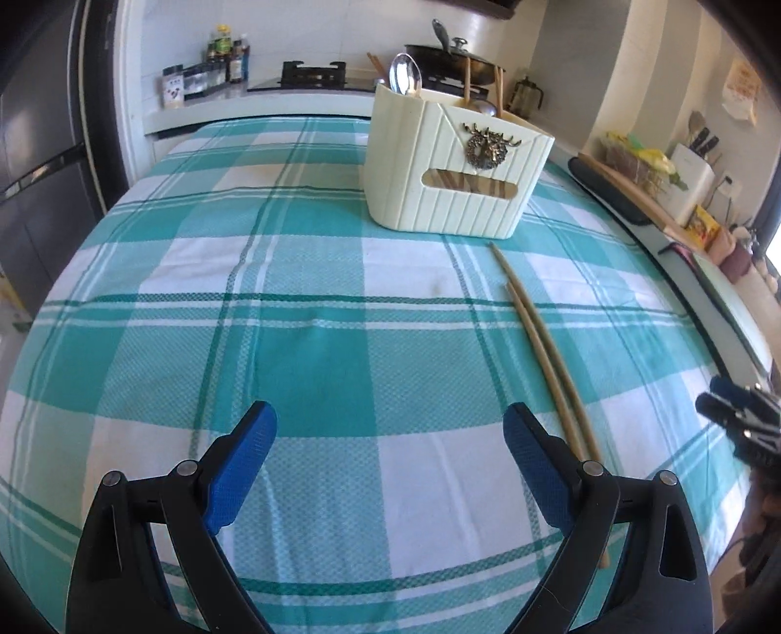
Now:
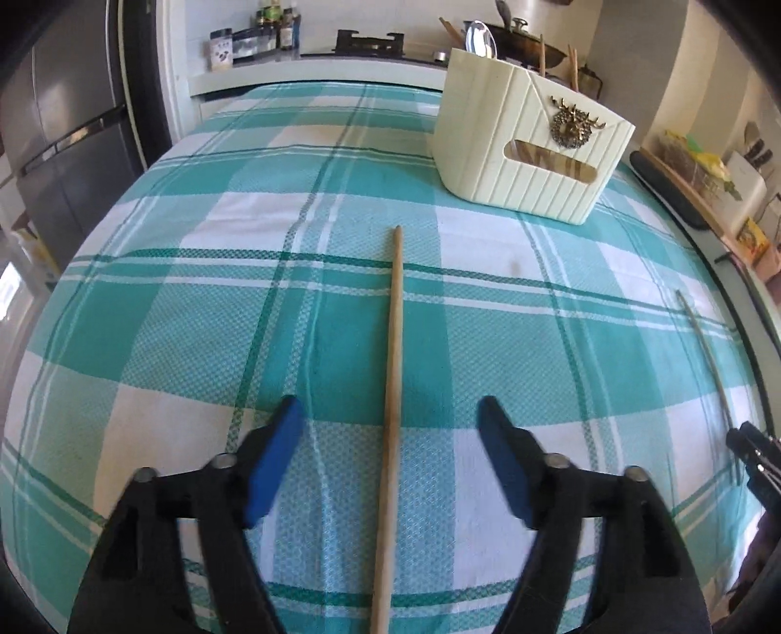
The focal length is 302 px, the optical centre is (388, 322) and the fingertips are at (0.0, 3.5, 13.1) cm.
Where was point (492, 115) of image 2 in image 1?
[408, 148]
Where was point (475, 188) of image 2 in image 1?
[398, 217]
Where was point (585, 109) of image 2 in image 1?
[499, 130]
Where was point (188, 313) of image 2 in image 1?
[149, 352]
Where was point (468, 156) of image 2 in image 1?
[389, 189]
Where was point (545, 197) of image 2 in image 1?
[468, 217]
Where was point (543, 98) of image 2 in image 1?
[455, 126]
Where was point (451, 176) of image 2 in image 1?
[376, 208]
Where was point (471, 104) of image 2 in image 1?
[389, 139]
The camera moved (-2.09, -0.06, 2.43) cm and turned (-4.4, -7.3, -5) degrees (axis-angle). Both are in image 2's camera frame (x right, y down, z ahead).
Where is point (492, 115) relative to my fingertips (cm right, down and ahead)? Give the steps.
Match in image 1: (408, 148)
Lens distortion: too large to triangulate
Depth by eye ≈ 17.0 cm
Right of the camera ≈ 7.5 cm
Down from the camera ≈ -15.0 cm
From the fingertips = (right, down, depth) - fingertips = (7.5, -15.0, 17.0) - (0.0, 3.5, 13.1) = (7.5, -18.5, 3.9) cm
Would the fingertips close on that exact spot? no
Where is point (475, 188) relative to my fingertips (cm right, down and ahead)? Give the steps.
Match in image 1: (398, 217)
Lens distortion: too large to triangulate
Depth by eye ≈ 22.4 cm
Right of the camera ≈ 7.2 cm
Down from the camera ≈ -11.1 cm
From the fingertips = (right, down, depth) - fingertips = (7.2, -11.1, 22.4) - (0.0, 3.5, 13.1) = (7.2, -14.6, 9.3) cm
Would the fingertips close on that exact spot? no
